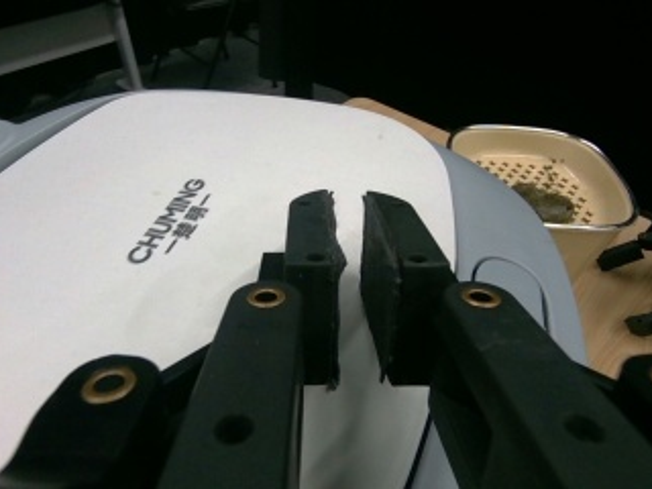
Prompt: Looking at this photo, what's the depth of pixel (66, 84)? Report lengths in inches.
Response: 78.1 inches.

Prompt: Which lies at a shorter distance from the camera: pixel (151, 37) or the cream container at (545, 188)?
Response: The cream container at (545, 188).

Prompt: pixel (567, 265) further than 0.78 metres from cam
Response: No.

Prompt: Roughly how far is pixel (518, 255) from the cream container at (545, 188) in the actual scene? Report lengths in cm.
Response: 30.4 centimetres.

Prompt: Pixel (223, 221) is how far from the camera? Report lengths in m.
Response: 0.123 metres.

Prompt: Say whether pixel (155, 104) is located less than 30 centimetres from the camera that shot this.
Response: Yes.

